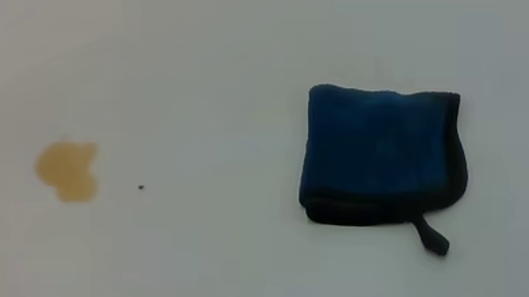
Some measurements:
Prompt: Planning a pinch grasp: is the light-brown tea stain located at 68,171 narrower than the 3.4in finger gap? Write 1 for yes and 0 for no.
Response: 1

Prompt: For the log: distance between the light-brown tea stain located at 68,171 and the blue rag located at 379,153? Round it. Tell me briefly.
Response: About 9in apart.

